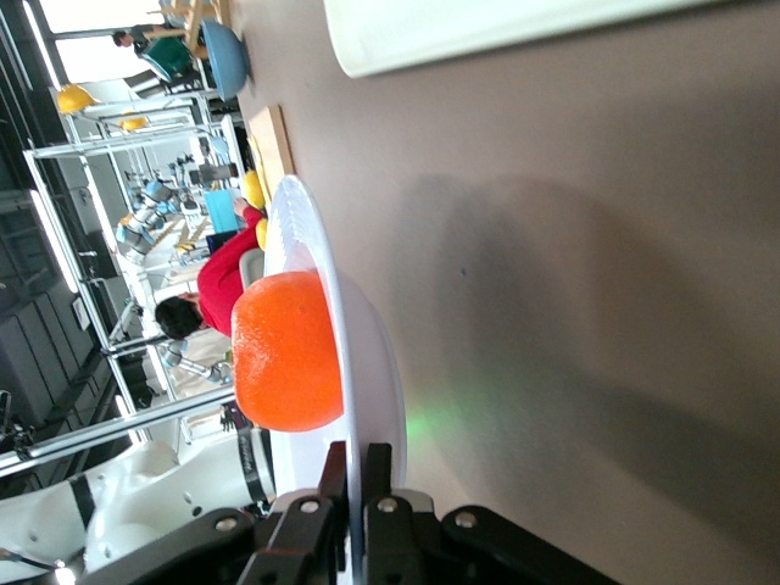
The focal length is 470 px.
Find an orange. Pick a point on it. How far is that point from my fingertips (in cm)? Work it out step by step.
Where the fingertips would meet: pixel (362, 466), depth ≈ 16.4 cm
Orange: pixel (285, 358), depth ≈ 18.7 cm
Ahead = object depth − fingertip depth = 18.7 − 16.4 = 2.3 cm
Right of the fingertips ≈ -3.2 cm
Down from the fingertips ≈ -3.4 cm
Distance = √(ahead² + right² + down²) = √(2.3² + (-3.2)² + (-3.4)²) = 5.2 cm
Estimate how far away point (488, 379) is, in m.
0.27
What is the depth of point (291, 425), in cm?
19.9
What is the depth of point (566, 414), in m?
0.20
